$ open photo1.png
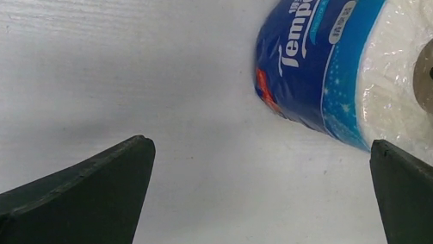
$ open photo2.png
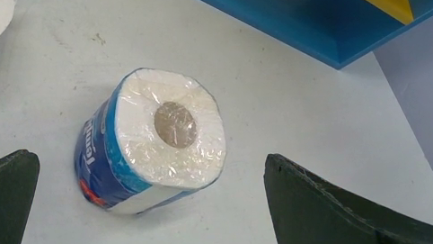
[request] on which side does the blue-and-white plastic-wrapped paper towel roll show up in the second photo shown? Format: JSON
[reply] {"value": "left"}
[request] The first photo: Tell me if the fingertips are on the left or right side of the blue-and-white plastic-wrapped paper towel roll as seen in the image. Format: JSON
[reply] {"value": "left"}
